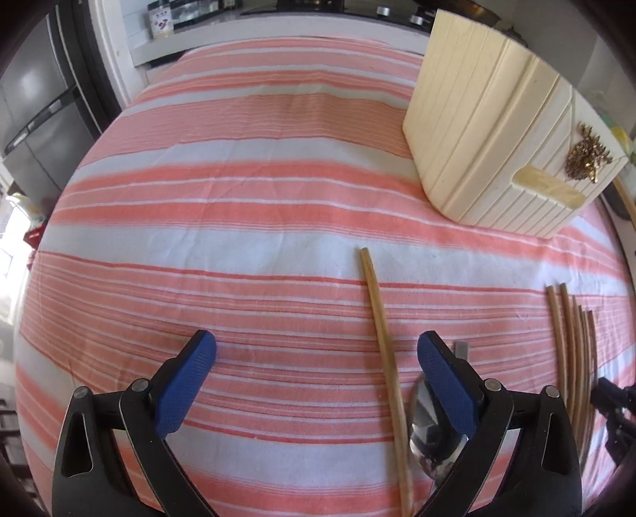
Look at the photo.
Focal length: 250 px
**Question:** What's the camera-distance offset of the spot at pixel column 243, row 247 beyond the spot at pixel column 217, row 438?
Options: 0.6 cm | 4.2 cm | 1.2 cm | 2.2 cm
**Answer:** 4.2 cm

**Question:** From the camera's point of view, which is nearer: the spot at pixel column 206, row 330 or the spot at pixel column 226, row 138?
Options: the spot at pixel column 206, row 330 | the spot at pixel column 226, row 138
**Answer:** the spot at pixel column 206, row 330

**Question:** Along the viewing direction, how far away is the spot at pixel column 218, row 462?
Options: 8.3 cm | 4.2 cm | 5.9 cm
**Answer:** 8.3 cm

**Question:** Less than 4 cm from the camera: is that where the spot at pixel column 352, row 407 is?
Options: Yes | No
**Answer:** No

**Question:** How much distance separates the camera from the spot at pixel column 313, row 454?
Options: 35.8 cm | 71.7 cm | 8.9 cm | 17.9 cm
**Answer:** 8.9 cm

